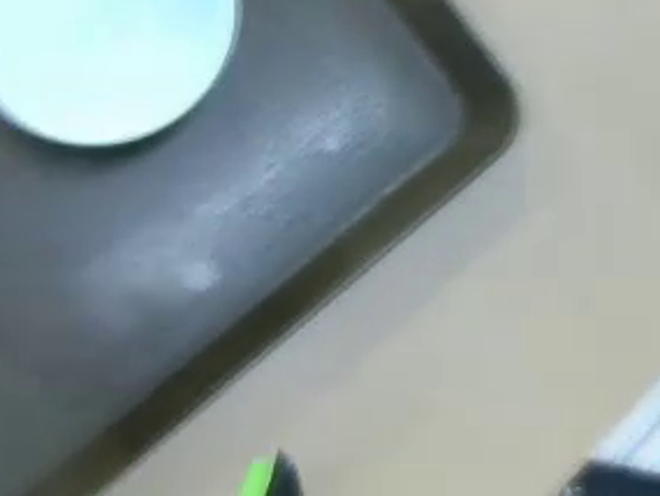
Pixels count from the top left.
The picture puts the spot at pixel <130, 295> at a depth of 38.6 cm.
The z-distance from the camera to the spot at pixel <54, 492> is 36.1 cm.
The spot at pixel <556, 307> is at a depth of 43.3 cm.
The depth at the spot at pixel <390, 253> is 41.6 cm.
